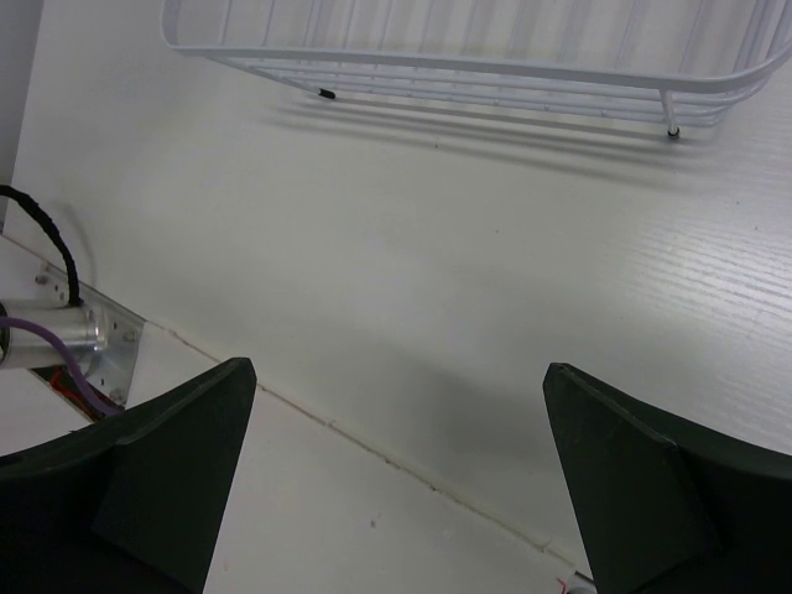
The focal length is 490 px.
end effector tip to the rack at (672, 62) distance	22 cm
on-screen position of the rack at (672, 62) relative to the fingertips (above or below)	above
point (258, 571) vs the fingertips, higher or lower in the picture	lower
